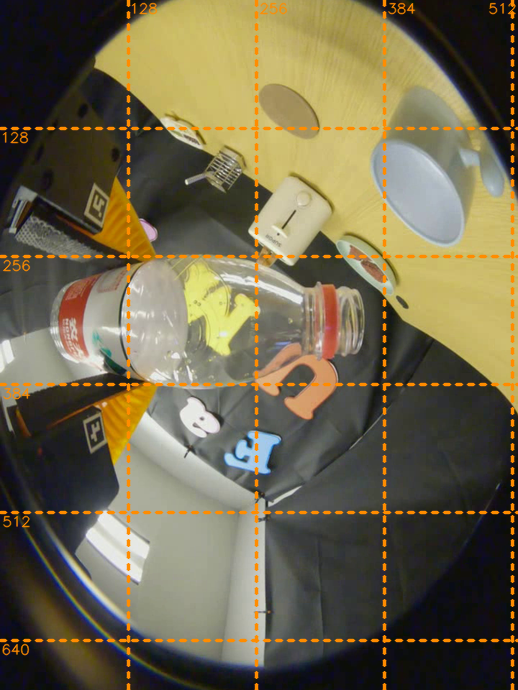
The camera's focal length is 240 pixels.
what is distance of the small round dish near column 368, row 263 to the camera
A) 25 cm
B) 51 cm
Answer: B)
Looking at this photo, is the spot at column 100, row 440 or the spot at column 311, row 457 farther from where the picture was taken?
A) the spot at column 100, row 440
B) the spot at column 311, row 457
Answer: B)
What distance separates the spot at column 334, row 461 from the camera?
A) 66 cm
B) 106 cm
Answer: B)
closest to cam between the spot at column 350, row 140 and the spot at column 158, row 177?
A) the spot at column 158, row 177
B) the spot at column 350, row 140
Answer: B)
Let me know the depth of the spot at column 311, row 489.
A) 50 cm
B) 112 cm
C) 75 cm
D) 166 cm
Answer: B)
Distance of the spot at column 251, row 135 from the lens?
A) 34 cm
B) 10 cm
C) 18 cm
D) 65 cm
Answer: A)
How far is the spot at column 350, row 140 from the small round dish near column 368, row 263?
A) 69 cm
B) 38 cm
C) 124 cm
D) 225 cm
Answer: B)
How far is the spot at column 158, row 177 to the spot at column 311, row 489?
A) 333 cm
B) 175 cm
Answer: B)
